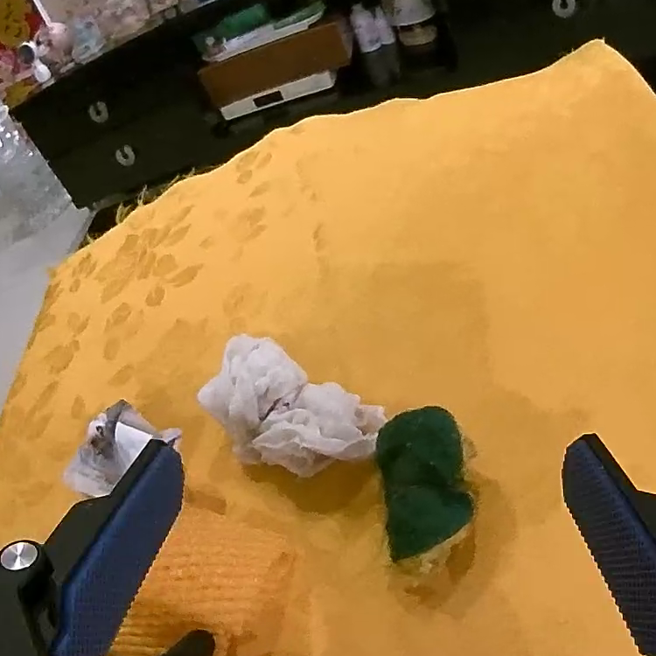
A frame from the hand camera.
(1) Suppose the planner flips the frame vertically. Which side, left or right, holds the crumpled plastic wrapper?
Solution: Left
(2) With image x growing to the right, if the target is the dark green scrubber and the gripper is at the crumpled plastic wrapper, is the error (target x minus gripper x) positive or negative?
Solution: Positive
